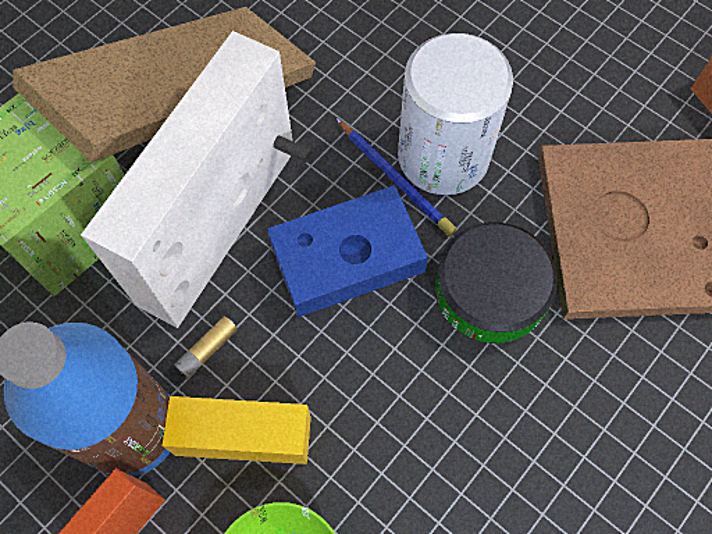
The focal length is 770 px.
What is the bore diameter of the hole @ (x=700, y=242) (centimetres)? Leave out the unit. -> 1.2
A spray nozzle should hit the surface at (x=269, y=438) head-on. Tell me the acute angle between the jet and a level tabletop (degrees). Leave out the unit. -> 90
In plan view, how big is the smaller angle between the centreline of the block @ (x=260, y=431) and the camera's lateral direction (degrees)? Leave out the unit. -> 4
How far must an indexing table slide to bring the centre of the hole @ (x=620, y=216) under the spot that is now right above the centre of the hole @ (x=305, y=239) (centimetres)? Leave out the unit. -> 24.0
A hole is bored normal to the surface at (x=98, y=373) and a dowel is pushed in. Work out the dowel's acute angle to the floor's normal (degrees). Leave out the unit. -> 61
